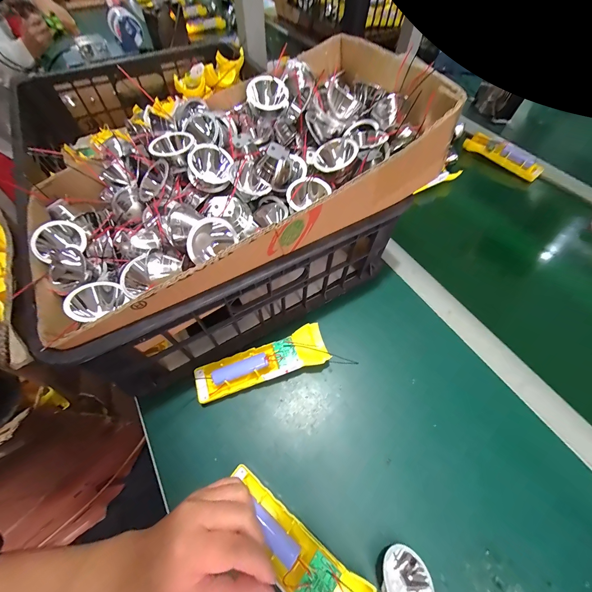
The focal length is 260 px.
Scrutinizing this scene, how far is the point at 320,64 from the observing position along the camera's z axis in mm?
335

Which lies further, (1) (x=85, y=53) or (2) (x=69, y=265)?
(1) (x=85, y=53)

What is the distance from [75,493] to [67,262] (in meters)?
0.517

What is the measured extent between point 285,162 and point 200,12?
130.7 cm

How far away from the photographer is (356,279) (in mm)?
395

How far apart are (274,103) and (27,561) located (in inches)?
20.10

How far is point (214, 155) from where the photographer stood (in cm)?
26.5

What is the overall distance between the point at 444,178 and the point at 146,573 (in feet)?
2.180

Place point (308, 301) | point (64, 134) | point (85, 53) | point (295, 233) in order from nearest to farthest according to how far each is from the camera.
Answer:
point (295, 233), point (308, 301), point (64, 134), point (85, 53)

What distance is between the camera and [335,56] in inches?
13.18

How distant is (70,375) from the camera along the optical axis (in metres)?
0.397

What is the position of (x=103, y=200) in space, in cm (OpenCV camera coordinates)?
(-22.3, -11.1, 30.6)

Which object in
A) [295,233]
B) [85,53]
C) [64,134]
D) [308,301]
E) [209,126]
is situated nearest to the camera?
[295,233]

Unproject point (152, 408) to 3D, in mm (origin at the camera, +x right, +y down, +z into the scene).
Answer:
(-173, 136, 319)

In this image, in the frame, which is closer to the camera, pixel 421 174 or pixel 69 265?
pixel 69 265

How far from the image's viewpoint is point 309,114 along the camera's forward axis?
0.921ft

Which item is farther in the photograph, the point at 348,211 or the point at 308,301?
the point at 308,301

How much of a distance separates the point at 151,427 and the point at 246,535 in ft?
0.570

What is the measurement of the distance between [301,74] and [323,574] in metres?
0.495

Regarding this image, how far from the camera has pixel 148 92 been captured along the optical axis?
52.9 centimetres

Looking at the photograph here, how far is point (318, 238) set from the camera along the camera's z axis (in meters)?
0.271

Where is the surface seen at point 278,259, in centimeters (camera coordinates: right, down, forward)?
(-1.8, -3.7, 26.2)

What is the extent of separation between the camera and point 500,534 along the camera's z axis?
10.26 inches
